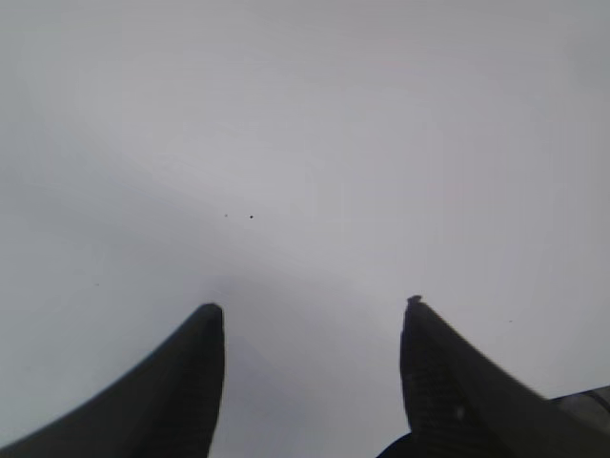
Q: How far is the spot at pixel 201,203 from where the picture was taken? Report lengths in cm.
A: 22.6 centimeters.
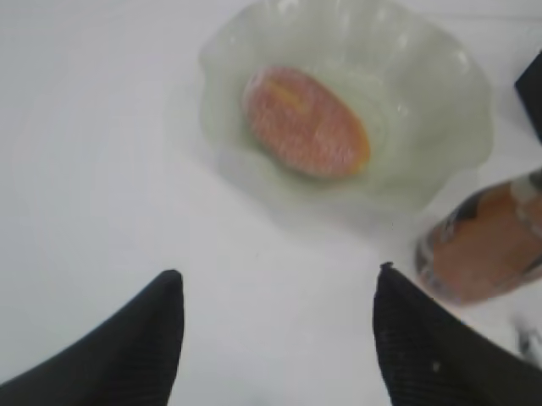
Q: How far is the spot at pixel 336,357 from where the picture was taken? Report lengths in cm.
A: 26.0 centimeters.
